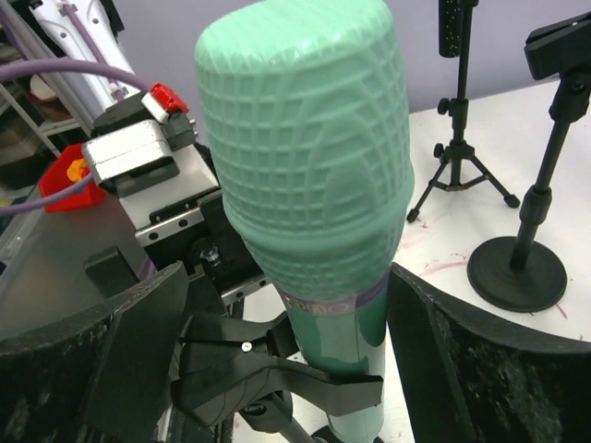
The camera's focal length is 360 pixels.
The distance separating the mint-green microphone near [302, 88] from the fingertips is 9.4 cm.
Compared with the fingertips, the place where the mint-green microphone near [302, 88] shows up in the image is higher.
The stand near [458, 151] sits 44.7 cm from the gripper's fingertips.
